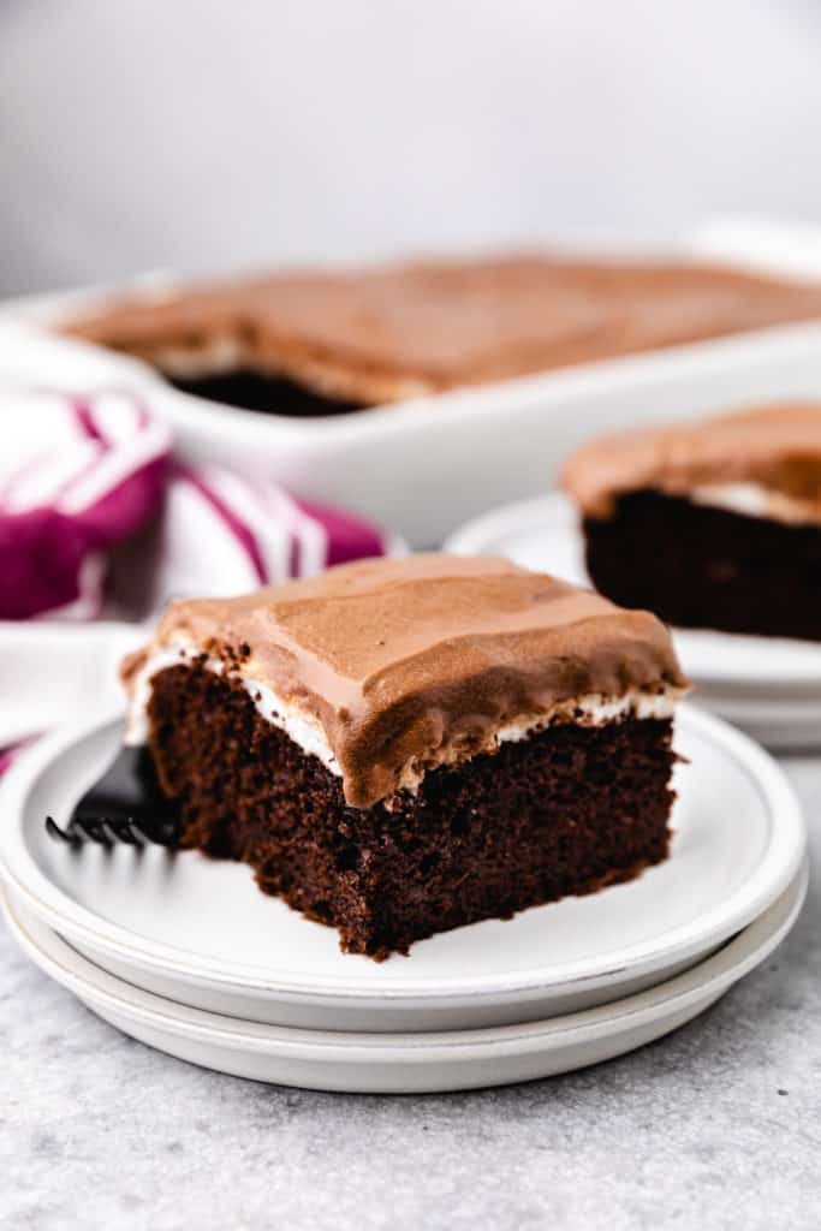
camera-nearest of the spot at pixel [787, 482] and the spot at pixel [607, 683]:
spot at pixel [607, 683]
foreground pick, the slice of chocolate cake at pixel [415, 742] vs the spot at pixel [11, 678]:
slice of chocolate cake at pixel [415, 742]
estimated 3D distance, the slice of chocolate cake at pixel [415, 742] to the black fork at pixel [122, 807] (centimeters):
8
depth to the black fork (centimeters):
53
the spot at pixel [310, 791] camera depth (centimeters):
49
